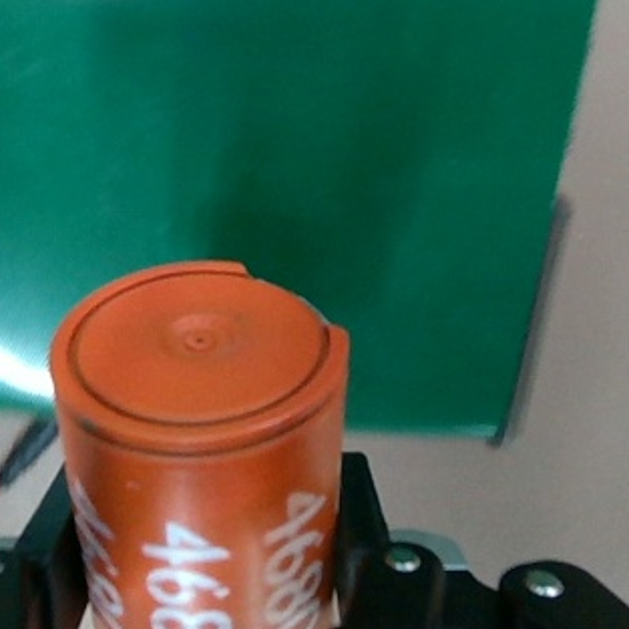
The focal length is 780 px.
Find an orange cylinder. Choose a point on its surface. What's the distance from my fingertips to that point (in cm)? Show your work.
Where the fingertips would meet: at (216, 496), depth ~ 16.4 cm
Orange cylinder: at (199, 378), depth ~ 10.8 cm
Forward = object depth - fingertip depth = 10.8 - 16.4 = -5.6 cm
Right of the fingertips ~ 0.1 cm
Down from the fingertips ~ -3.8 cm
Straight-line distance = sqrt(forward**2 + right**2 + down**2) = sqrt((-5.6)**2 + 0.1**2 + (-3.8)**2) = 6.8 cm
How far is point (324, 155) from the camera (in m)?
0.196
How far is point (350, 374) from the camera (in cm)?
21.8
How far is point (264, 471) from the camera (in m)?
0.104
